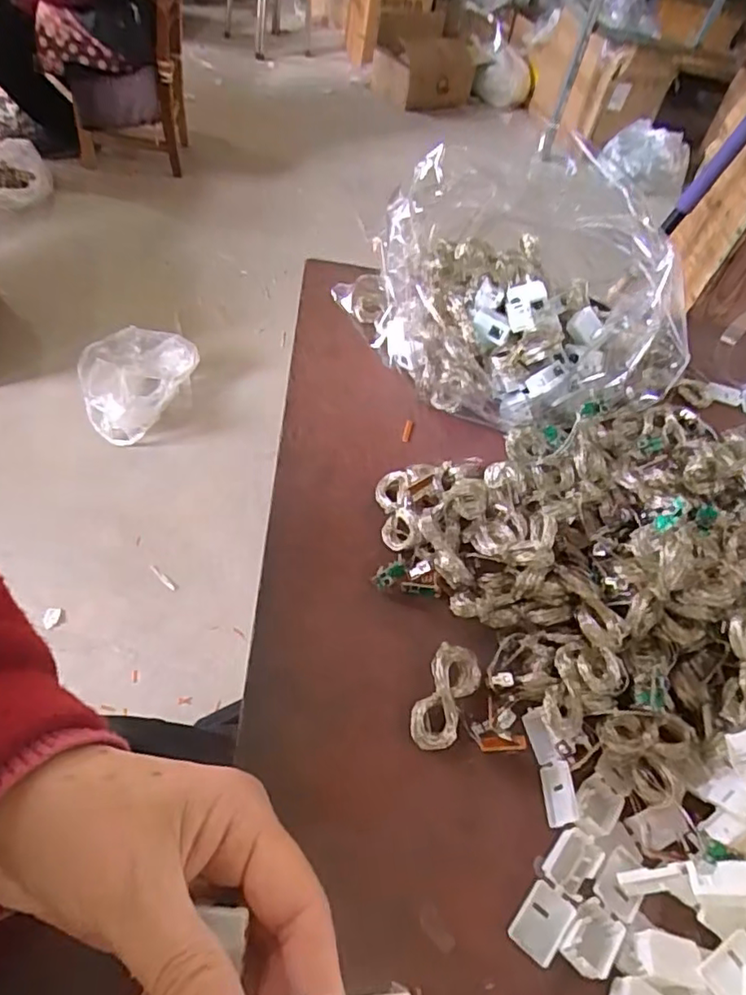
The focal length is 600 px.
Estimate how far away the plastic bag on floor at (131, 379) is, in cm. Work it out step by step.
Edge pixels: (179, 334), (99, 436)
Physical size ≈ 28.7 cm
Size in pixels = sqrt((179 - 99)^2 + (436 - 334)^2) = 130 px
Depth = focal length * physical size / size in pixels = 600 * 28.7 / 130 = 132.5 cm
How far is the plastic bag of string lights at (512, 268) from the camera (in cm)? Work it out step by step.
Edge pixels: (332, 293), (684, 295)
Physical size ≈ 26.4 cm
Size in pixels = sqrt((684 - 332)^2 + (295 - 293)^2) = 352 px
Depth = focal length * physical size / size in pixels = 600 * 26.4 / 352 = 45.0 cm
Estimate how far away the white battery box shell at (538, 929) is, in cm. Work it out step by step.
Edge pixels: (560, 890), (524, 953)
Physical size ≈ 3.2 cm
Size in pixels = sqrt((560 - 524)^2 + (953 - 890)^2) = 73 px
Depth = focal length * physical size / size in pixels = 600 * 3.2 / 73 = 26.3 cm
